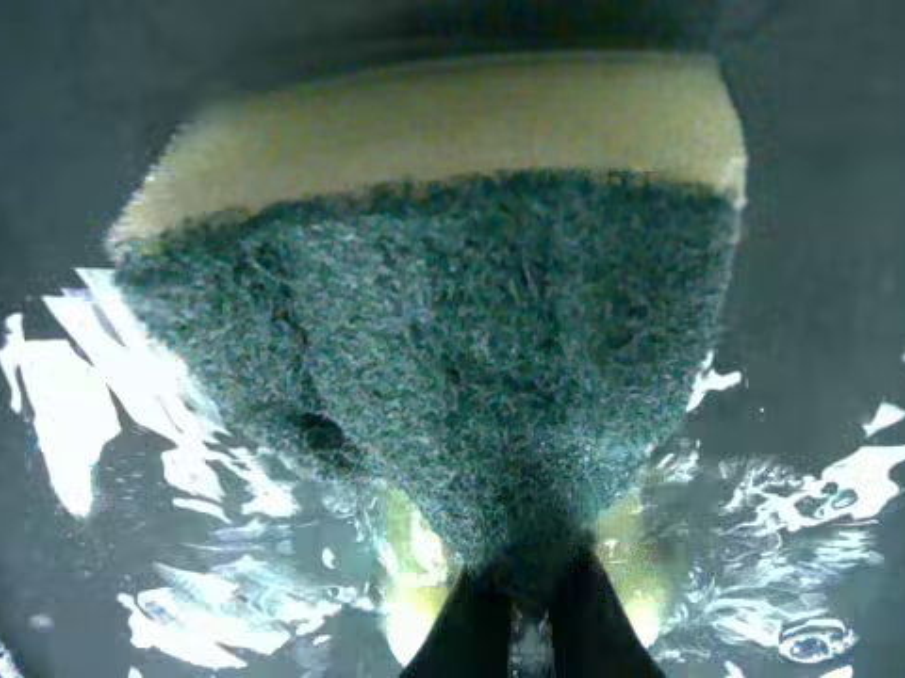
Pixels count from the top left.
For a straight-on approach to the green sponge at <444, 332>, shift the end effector 0.9 cm to the left and 4.3 cm up.
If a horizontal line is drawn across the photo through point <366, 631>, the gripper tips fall above it.
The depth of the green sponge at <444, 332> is 6.7 cm.
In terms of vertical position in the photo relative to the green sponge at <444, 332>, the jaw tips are further down.
